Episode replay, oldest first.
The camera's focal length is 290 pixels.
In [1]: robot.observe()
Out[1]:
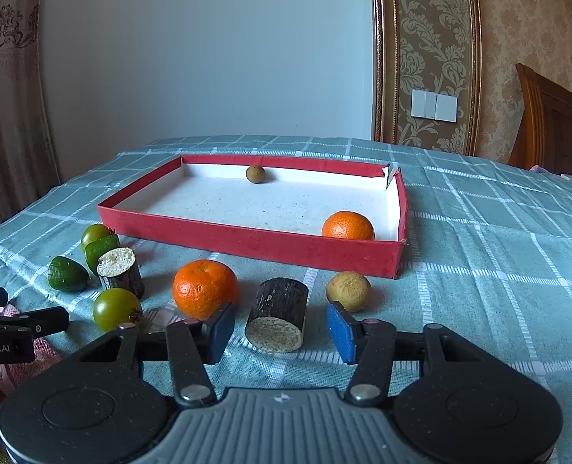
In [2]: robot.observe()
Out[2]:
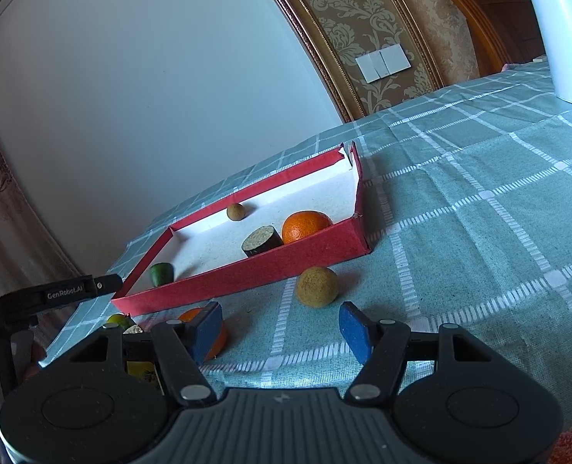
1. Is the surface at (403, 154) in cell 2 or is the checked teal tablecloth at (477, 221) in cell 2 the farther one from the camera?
I think the surface at (403, 154) in cell 2.
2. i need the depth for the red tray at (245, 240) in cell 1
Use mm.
The red tray at (245, 240) in cell 1 sits about 233 millimeters away.
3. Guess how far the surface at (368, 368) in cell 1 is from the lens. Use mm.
About 65 millimeters.
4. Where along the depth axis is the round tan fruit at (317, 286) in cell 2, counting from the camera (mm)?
The round tan fruit at (317, 286) in cell 2 sits about 181 millimeters away.
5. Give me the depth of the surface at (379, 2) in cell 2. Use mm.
I'd estimate 672 millimeters.
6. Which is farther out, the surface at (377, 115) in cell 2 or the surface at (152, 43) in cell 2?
Probably the surface at (152, 43) in cell 2.
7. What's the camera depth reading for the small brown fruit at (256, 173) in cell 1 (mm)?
The camera is 380 millimeters from the small brown fruit at (256, 173) in cell 1.
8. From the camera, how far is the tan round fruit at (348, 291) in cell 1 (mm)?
179 millimeters from the camera.
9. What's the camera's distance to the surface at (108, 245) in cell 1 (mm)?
Its depth is about 217 millimeters.
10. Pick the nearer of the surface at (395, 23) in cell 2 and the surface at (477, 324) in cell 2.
The surface at (477, 324) in cell 2 is nearer.
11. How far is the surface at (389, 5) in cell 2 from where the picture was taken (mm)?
About 677 millimeters from the camera.
